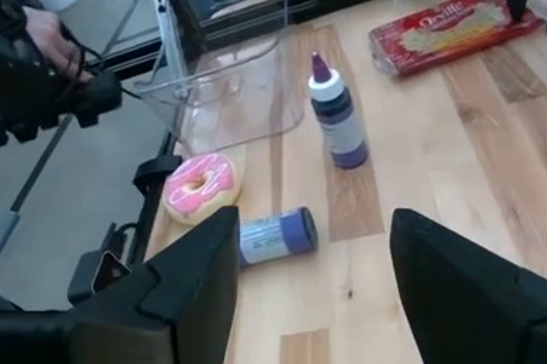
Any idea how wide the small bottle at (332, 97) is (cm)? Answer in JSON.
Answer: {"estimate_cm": 3.2}
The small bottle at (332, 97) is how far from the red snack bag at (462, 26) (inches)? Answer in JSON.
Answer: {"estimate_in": 9.0}
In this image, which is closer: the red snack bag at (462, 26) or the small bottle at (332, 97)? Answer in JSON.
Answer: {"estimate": "small bottle"}
